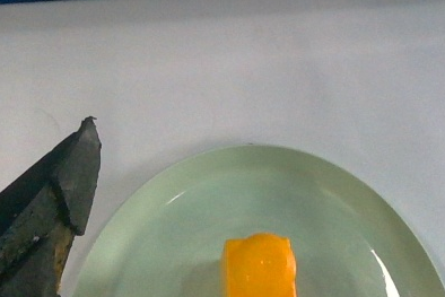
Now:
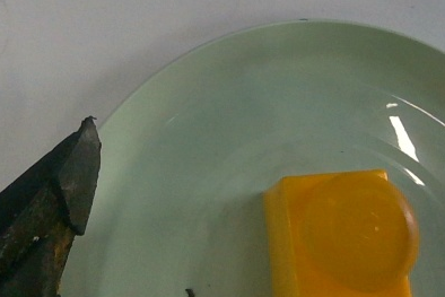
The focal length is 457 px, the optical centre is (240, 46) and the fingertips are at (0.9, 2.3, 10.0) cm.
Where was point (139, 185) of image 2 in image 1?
[137, 253]
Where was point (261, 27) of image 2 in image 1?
[222, 148]
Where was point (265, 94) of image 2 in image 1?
[225, 193]
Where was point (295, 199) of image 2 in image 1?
[232, 252]
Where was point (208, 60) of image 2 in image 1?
[187, 169]
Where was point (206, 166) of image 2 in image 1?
[182, 241]
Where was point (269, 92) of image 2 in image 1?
[227, 192]
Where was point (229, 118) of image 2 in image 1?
[200, 208]
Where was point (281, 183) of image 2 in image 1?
[225, 241]
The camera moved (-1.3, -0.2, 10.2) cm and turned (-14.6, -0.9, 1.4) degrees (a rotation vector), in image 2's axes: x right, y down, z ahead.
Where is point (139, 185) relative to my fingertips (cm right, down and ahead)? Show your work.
Match in image 1: (137, 253)
Lens distortion: small
Without the rotation = (137, 253) rotated by (14.6, 0.9, -1.4) degrees = (155, 126)
Shift in y = 126 - 185 = -59 px
Pixels from centre = 126 - 46 = 80 px
Depth = (focal length * move down - pixels from centre * move ahead) / shift = (457 * (-0.2) - 80 * 10.2) / (-59) = (-91.4 - 816) / (-59) = -907.4 / (-59) = 15.4 cm
Right of the camera = (x - centre x) * depth / focal length = (139 - 240) * 15.4 / 457 = -3.4 cm
Down from the camera = (y - centre y) * depth / focal length = (185 - 46) * 15.4 / 457 = 4.7 cm
Offset = (right, down, depth) - fingertips = (-3.4, 4.7, 15.4) - (0.9, 2.3, 10.0) = (-4.3, 2.4, 5.4) cm
Between the fingers? no
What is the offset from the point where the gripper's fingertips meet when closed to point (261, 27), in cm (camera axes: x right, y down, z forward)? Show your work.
Match in image 1: (222, 148)
Lens distortion: small
Without the rotation = (222, 148) rotated by (14.6, 0.9, -1.4) degrees = (231, 30)
Shift in x = 231 - 261 = -30 px
Pixels from centre = 231 - 240 = -9 px
Depth = (focal length * move right - pixels from centre * move ahead) / shift = (457 * (-1.3) - (-9) * 10.2) / (-30) = (-594.1 - (-91.8)) / (-30) = -502.3 / (-30) = 16.7 cm
Right of the camera = (x - centre x) * depth / focal length = (261 - 240) * 16.7 / 457 = 0.8 cm
Down from the camera = (y - centre y) * depth / focal length = (27 - 46) * 16.7 / 457 = -0.7 cm
Offset = (right, down, depth) - fingertips = (0.8, -0.7, 16.7) - (0.9, 2.3, 10.0) = (-0.1, -3.0, 6.7) cm
Between the fingers? no
